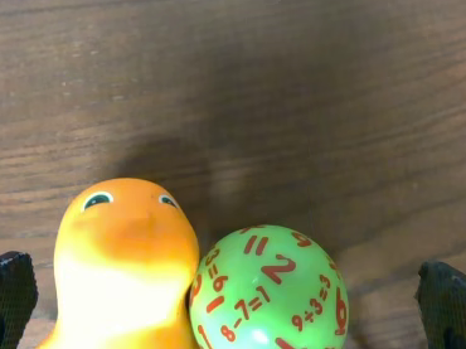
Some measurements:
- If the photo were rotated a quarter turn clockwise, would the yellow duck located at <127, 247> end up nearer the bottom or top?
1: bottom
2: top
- 2
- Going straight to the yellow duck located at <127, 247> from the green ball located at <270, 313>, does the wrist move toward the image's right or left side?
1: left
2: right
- 1
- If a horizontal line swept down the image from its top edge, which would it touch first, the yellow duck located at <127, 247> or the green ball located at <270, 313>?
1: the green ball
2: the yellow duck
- 2
